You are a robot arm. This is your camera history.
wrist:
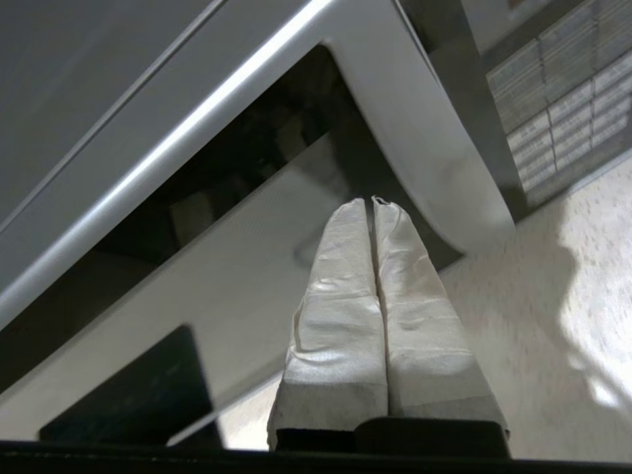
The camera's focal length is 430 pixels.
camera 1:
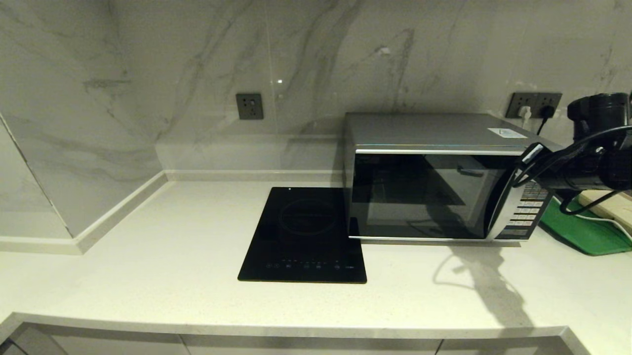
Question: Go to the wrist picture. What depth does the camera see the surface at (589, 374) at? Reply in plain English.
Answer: Looks like 28.6 cm.

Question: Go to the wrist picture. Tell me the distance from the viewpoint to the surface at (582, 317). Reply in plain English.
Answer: 29.6 cm from the camera.

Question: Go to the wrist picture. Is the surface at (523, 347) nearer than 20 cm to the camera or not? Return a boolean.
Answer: false

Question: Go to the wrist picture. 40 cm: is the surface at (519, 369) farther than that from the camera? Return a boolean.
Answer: false

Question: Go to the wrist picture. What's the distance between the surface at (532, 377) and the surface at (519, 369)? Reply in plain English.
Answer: About 1.0 cm apart.

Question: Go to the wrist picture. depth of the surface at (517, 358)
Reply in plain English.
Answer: The depth is 31.1 cm.

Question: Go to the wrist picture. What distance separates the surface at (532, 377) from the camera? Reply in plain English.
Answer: Its depth is about 30.3 cm.

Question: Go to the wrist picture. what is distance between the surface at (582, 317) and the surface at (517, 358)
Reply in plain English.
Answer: ~5.4 cm

